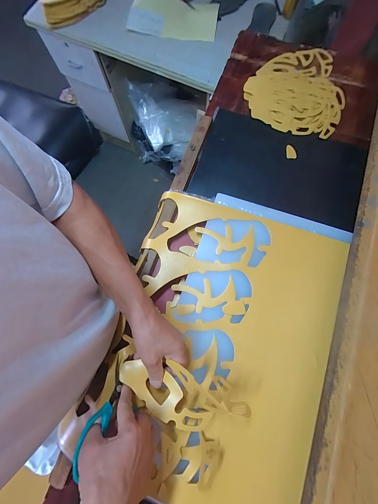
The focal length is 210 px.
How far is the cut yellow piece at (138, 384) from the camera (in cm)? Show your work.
Edge pixels: (126, 362), (179, 418)
True size ≈ 13.3 cm
Size in pixels = √((179 − 126)² + (418 − 362)²) = 77 px
Depth = focal length × true size / size in pixels = 210 × 13.3 / 77 = 36.3 cm
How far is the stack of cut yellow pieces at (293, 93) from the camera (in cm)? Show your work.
Edge pixels: (243, 94), (344, 95)
True size ≈ 27.8 cm
Size in pixels = √((344 − 243)² + (95 − 94)²) = 101 px
Depth = focal length × true size / size in pixels = 210 × 27.8 / 101 = 57.8 cm
